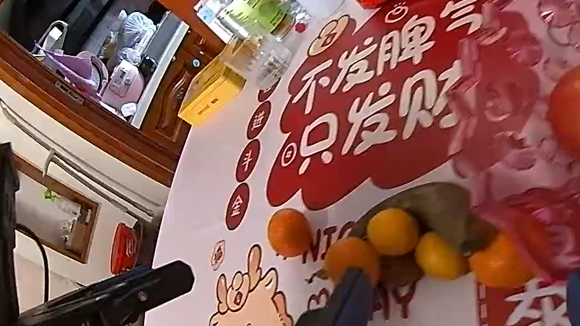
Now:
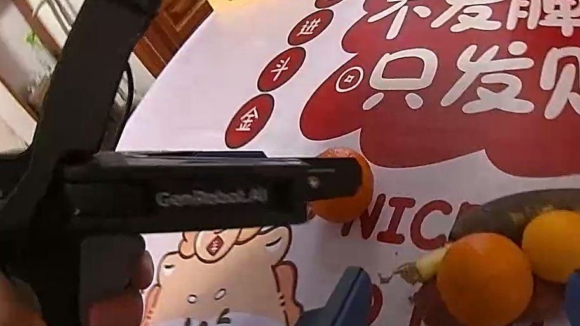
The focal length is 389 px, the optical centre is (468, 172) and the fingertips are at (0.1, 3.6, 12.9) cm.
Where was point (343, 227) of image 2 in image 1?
[302, 257]
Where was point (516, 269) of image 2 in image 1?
[358, 255]
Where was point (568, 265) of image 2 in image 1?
[392, 244]
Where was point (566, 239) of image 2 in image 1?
[389, 227]
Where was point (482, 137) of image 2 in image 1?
[367, 168]
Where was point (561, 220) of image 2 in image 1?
[384, 215]
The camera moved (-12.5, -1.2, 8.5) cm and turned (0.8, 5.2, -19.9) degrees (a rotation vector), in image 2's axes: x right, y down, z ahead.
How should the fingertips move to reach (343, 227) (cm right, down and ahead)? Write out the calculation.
Same point in image 1: (302, 257)
Lens distortion: too large to triangulate
Depth by eye ~ 23.5 cm
Right of the camera ~ -7.9 cm
Down from the camera ~ 3.4 cm
From the fingertips = (right, down, depth) - fingertips = (-7.9, 3.4, 23.5) - (0.1, 3.6, 12.9) = (-8.0, -0.2, 10.6) cm
Between the fingers? no
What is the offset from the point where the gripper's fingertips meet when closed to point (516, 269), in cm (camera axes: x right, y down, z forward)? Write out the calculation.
Same point in image 1: (358, 255)
Lens distortion: small
Without the rotation = (358, 255) rotated by (-0.8, -5.2, 19.9) degrees = (295, 213)
Disparity in x = 295 - 516 = -221 px
Pixels from centre = 295 - 468 = -173 px
Depth = (focal length * move right - pixels from centre * move ahead) / disparity = (389 * (-12.5) - (-173) * 8.5) / (-221) = (-4862.5 - (-1470.5)) / (-221) = -3392 / (-221) = 15.3 cm
Right of the camera = (x - centre x) * depth / focal length = (516 - 468) * 15.3 / 389 = 1.9 cm
Down from the camera = (y - centre y) * depth / focal length = (269 - 172) * 15.3 / 389 = 3.8 cm
From the fingertips = (right, down, depth) - fingertips = (1.9, 3.8, 15.3) - (0.1, 3.6, 12.9) = (1.8, 0.2, 2.4) cm
Between the fingers? no
